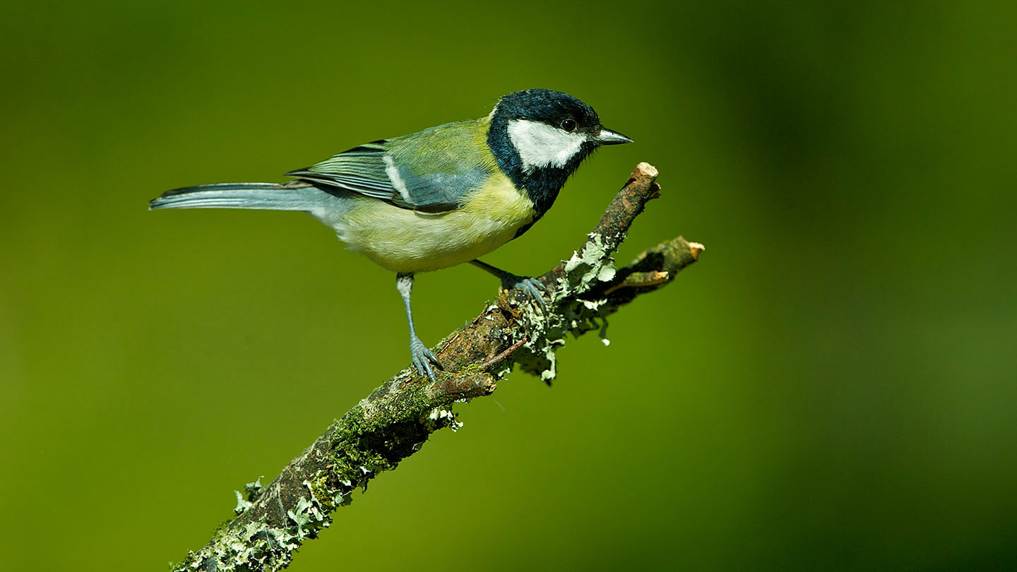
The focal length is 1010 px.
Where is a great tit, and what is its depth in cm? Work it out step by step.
Location: (434, 191)
Endpoints: (150, 207), (626, 143)
Size in the image = √((626 - 150)² + (207 - 143)²) = 480 px
Actual size ≈ 13.5 cm
Distance = focal length · actual size / size in the image = 1010 · 13.5 / 480 = 28.4 cm
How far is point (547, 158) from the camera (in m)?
0.28
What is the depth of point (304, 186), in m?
0.30
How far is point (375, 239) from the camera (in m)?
0.29
